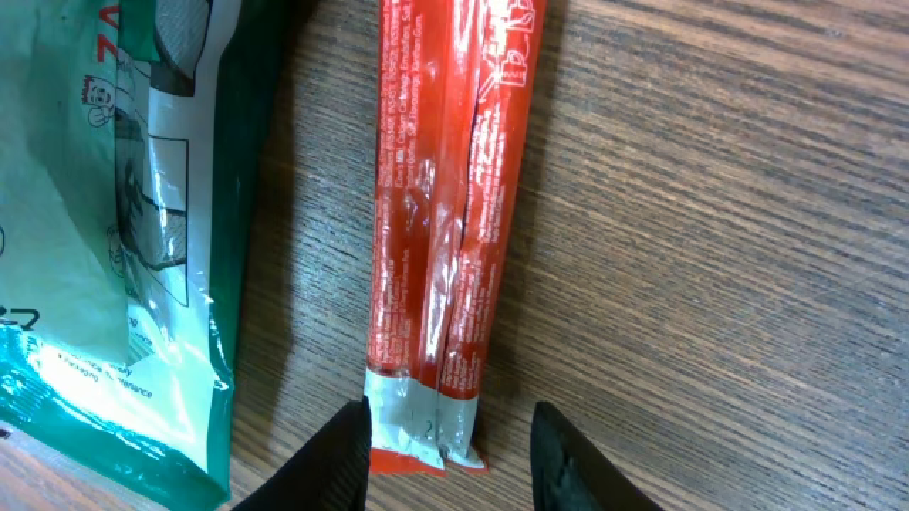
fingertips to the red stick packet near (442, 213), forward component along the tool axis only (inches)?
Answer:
The red stick packet near (442, 213) is 0.4 inches ahead.
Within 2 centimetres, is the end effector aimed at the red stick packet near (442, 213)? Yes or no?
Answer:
No.
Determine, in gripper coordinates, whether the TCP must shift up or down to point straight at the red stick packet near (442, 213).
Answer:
To aim directly at the red stick packet near (442, 213), the end effector must shift, in its own frame, up.
